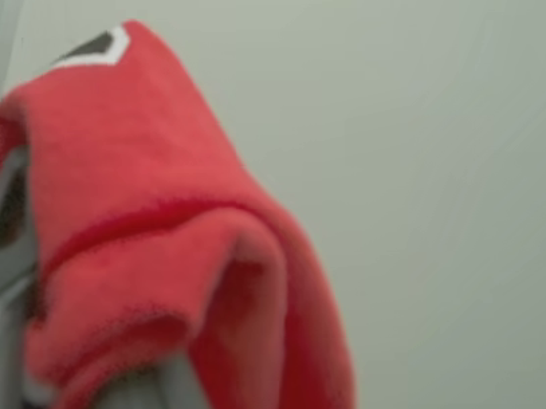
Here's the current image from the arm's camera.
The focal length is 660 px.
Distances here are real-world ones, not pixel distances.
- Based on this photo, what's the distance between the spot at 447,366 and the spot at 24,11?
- Close to 683mm.
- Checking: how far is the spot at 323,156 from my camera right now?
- I'd say 769mm.
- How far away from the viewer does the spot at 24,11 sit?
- Around 550mm.
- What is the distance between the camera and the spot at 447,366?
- It's 941mm away.
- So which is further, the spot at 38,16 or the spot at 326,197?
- I'd go with the spot at 326,197.
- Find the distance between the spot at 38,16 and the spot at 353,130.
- approx 378mm
